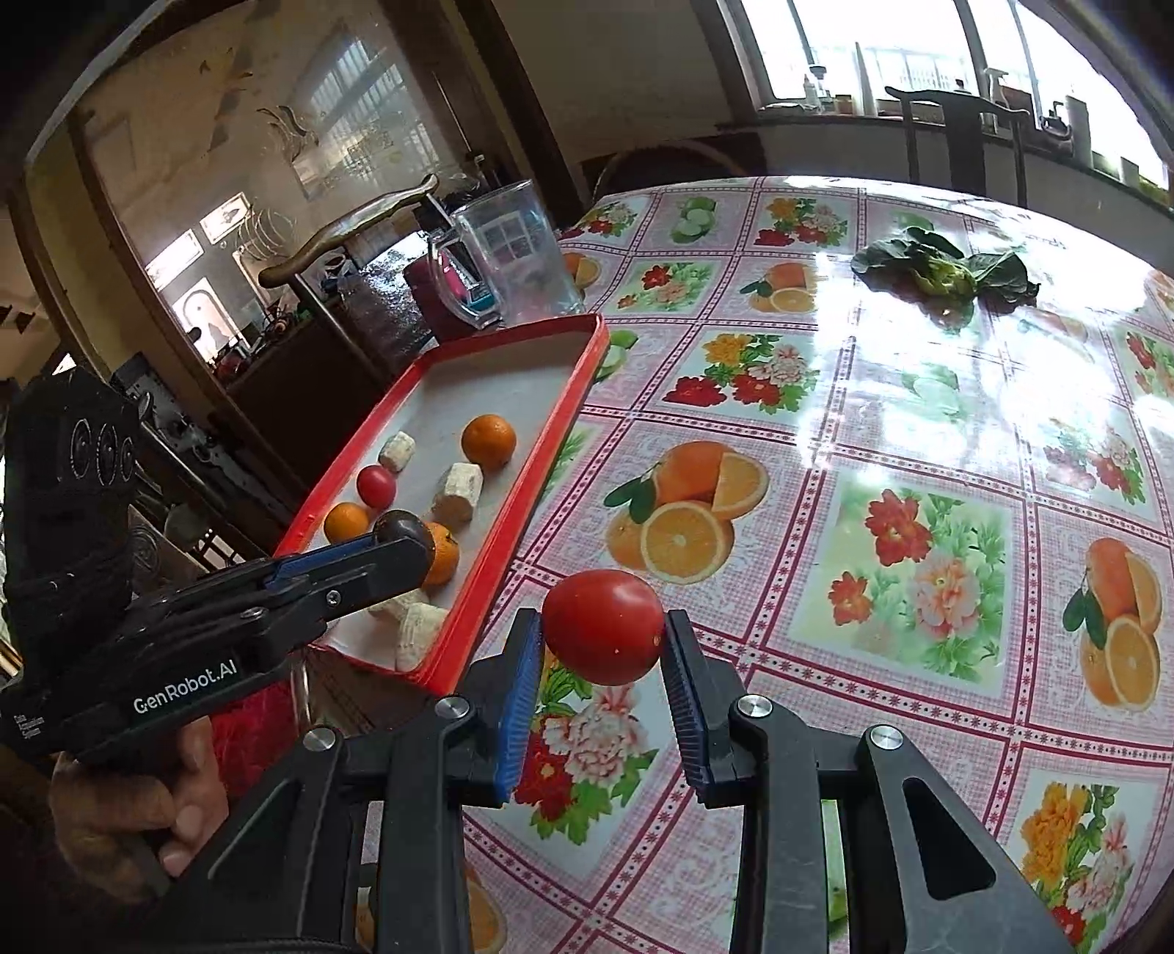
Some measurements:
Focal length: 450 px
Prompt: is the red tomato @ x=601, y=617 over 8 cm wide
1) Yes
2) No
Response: 2

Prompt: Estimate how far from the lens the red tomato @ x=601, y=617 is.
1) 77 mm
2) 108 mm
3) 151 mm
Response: 2

